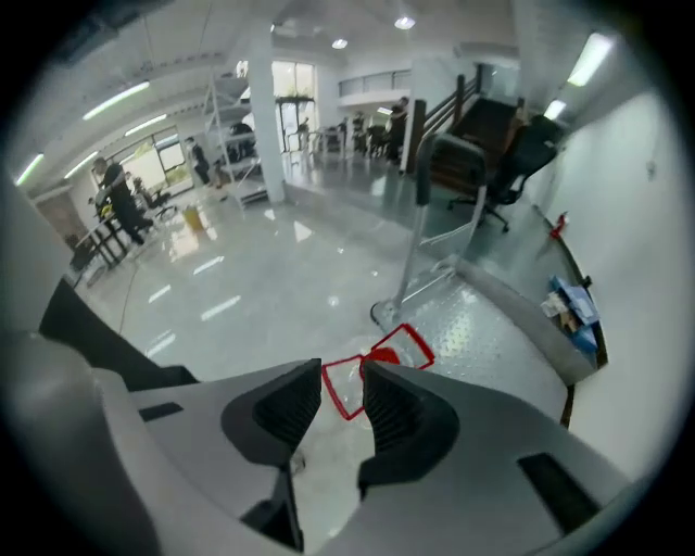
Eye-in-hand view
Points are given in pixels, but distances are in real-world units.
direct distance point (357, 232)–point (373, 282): 60 cm
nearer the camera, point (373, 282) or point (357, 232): point (373, 282)
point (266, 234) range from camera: 152 cm
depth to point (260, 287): 104 cm
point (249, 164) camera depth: 198 cm
